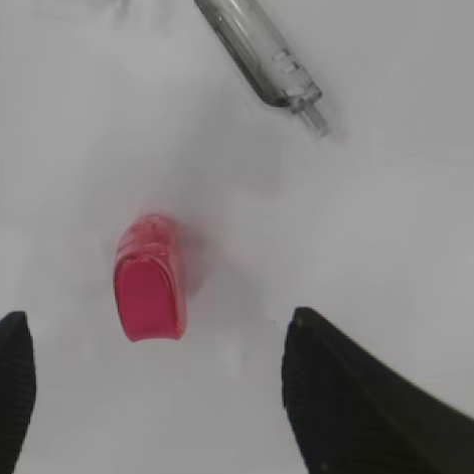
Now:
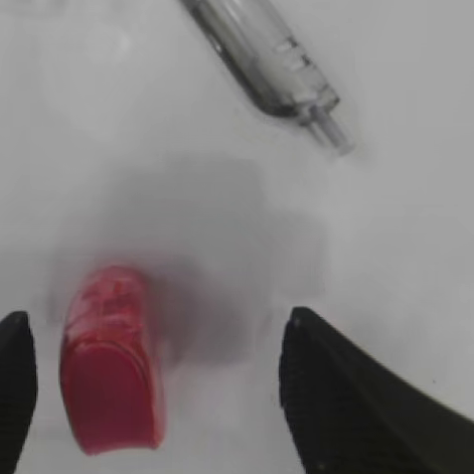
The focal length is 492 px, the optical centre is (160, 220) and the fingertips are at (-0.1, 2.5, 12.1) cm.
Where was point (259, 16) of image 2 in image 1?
[262, 32]
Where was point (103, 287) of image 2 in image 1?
[144, 226]
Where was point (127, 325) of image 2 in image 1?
[160, 250]
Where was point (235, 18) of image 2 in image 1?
[246, 34]
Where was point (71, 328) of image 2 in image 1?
[122, 250]
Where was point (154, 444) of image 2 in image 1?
[177, 336]
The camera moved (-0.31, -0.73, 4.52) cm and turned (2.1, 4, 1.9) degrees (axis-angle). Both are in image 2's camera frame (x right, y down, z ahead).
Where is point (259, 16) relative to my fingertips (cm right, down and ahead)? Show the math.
Same point in image 1: (262, 32)
Lens distortion: small
With the camera's turn undone = (262, 32) rotated by (-2.1, -4, -1.9) degrees = (220, 52)
Parallax in x = 220 - 259 = -39 px
Pixels from centre = 220 - 160 = 60 px
Depth = (focal length * move right - pixels from centre * move ahead) / parallax = (492 * (-0.31) - 60 * 4.52) / (-39) = (-152.52 - 271.2) / (-39) = -423.72 / (-39) = 10.9 cm
Right of the camera = (x - centre x) * depth / focal length = (259 - 160) * 10.9 / 492 = 2.2 cm
Down from the camera = (y - centre y) * depth / focal length = (16 - 220) * 10.9 / 492 = -4.5 cm
Offset = (right, down, depth) - fingertips = (2.2, -4.5, 10.9) - (-0.1, 2.5, 12.1) = (2.3, -7.0, -1.2) cm
Between the fingers? no
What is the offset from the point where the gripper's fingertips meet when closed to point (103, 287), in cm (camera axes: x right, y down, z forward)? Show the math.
Same point in image 1: (144, 226)
Lens distortion: small
With the camera's turn undone = (144, 226) rotated by (-2.1, -4, -1.9) degrees = (110, 245)
Parallax in y = 245 - 287 = -42 px
Pixels from centre = 245 - 220 = 25 px
Depth = (focal length * move down - pixels from centre * move ahead) / parallax = (492 * (-0.73) - 25 * 4.52) / (-42) = (-359.16 - 113) / (-42) = -472.16 / (-42) = 11.2 cm
Right of the camera = (x - centre x) * depth / focal length = (103 - 160) * 11.2 / 492 = -1.3 cm
Down from the camera = (y - centre y) * depth / focal length = (287 - 220) * 11.2 / 492 = 1.5 cm
Offset = (right, down, depth) - fingertips = (-1.3, 1.5, 11.2) - (-0.1, 2.5, 12.1) = (-1.2, -1.0, -0.9) cm
Between the fingers? maybe
